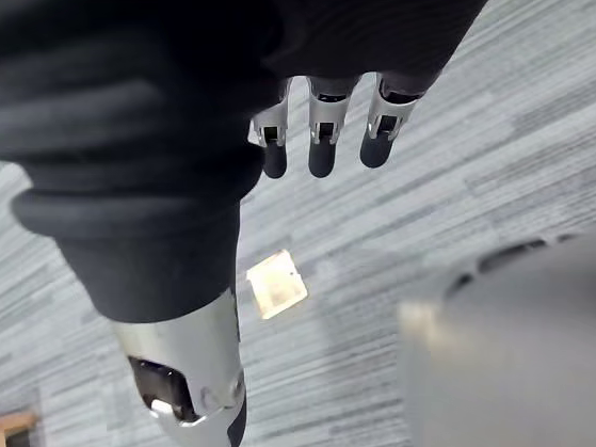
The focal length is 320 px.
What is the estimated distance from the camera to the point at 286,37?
0.05 m

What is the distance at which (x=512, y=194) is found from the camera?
0.54 metres

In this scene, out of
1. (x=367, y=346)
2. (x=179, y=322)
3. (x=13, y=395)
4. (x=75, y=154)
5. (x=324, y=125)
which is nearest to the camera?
(x=75, y=154)

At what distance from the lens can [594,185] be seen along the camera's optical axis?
1.640 ft

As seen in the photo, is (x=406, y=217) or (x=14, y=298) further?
(x=14, y=298)

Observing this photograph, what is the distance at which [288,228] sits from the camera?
0.68 meters

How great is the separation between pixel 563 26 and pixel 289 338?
0.73m

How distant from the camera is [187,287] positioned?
0.195 feet

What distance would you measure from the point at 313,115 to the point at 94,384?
3.164 ft

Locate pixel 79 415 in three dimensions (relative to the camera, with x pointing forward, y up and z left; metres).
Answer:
(0.789, -0.504, 0.575)

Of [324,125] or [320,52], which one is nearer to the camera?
[320,52]

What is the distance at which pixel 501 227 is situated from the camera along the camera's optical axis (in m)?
0.53

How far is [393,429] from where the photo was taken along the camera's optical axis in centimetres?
50.9

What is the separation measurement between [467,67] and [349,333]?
20.89 inches

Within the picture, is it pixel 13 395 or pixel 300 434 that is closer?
pixel 300 434

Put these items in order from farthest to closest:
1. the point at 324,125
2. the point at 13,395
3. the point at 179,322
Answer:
the point at 13,395 > the point at 324,125 > the point at 179,322

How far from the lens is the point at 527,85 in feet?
1.88

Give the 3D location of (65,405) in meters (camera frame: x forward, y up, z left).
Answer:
(0.816, -0.496, 0.632)

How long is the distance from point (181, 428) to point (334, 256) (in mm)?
557

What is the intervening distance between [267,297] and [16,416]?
0.83m

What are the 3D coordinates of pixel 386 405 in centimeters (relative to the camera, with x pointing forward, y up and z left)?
(52.3, -30.4, -14.7)

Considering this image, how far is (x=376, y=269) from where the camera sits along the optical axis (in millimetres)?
586

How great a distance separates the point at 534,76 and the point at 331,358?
0.60 metres
